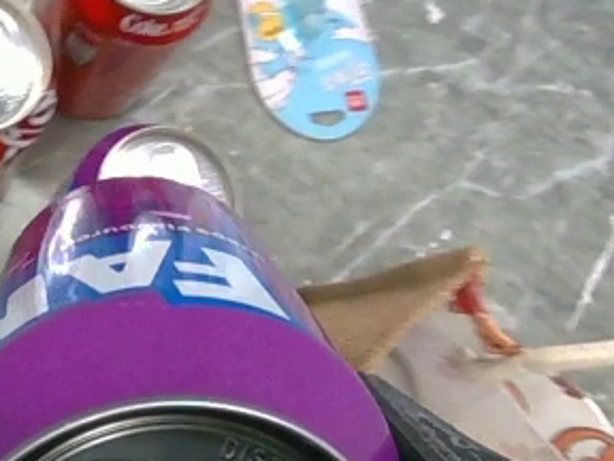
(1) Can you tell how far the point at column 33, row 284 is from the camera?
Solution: 13 centimetres
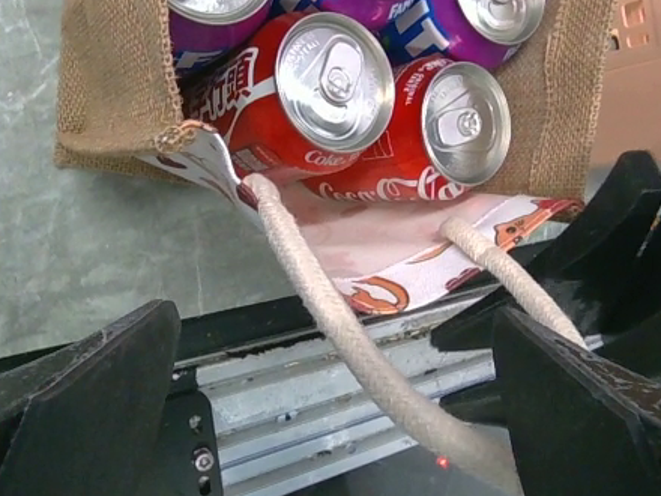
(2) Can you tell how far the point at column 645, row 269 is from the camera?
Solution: 22 centimetres
